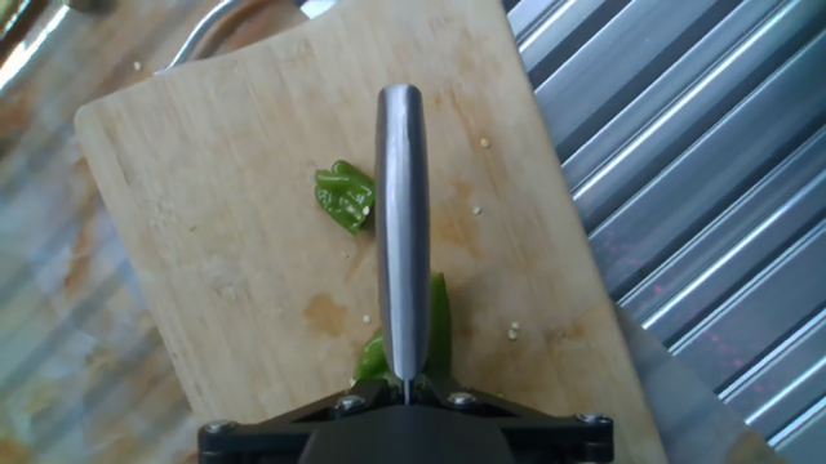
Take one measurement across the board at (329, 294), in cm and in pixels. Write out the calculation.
Real size ≈ 23.4 cm
Opposite edges: (171, 353), (573, 206)
Size in the image = √((573 − 171)² + (353 − 206)²) = 428 px
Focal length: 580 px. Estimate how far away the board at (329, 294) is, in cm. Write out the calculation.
Distance from the camera = focal length × real size / size in the image = 580 × 23.4 / 428 = 31.7 cm
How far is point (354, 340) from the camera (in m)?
0.32
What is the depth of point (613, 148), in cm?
31.7
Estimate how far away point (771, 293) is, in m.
0.32
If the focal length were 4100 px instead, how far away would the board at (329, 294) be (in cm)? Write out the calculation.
Distance from the camera = focal length × real size / size in the image = 4100 × 23.4 / 428 = 224.2 cm
